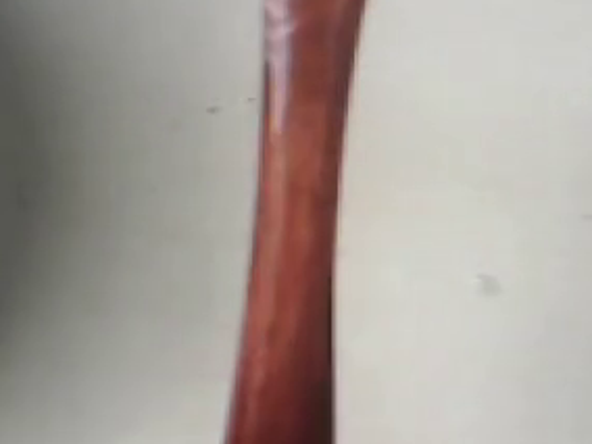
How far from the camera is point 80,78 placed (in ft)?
0.607

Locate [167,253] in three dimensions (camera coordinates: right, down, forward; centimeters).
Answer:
(-2.5, 0.6, 19.5)

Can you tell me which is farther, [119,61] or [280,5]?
[119,61]

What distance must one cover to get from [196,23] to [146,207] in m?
0.035

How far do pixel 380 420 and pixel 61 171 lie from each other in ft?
0.263

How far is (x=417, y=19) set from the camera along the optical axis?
18.3 centimetres

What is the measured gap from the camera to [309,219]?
0.100m

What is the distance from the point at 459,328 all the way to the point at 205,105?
0.217 feet

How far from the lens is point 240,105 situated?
0.187 m

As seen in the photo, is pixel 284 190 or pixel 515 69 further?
pixel 515 69

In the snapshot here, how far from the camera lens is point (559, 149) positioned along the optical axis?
191mm

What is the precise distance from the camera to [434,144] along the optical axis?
0.625ft

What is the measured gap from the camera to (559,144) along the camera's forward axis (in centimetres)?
19.1

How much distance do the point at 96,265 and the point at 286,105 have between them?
106 millimetres

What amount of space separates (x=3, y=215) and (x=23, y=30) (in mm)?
35

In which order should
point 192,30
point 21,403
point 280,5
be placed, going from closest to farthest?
point 280,5 < point 192,30 < point 21,403

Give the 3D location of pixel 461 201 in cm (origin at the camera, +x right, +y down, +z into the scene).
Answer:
(3.1, -0.4, 19.4)

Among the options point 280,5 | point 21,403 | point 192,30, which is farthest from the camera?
point 21,403

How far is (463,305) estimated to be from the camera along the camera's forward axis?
0.658ft

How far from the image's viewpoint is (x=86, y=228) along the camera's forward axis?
0.635 ft

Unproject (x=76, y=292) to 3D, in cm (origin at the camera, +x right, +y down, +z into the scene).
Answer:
(-4.3, 1.4, 19.7)

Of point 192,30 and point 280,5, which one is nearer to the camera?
point 280,5

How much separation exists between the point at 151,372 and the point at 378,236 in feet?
0.173
